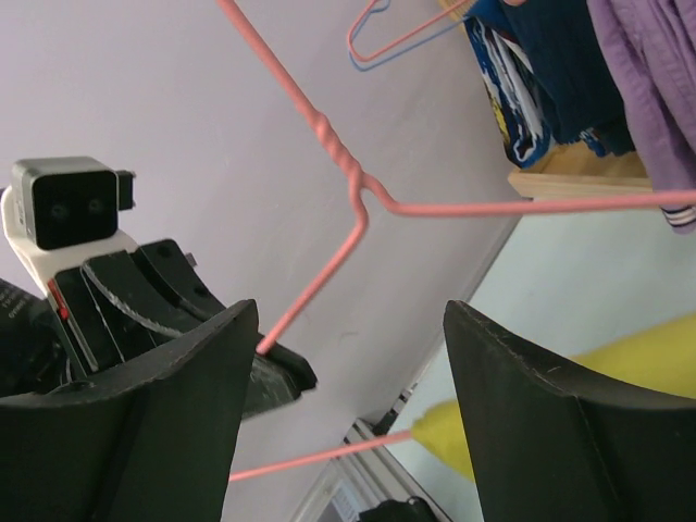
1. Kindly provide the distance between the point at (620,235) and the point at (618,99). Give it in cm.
19.1
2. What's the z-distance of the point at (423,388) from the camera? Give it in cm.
69.2
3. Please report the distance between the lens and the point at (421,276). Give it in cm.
77.3
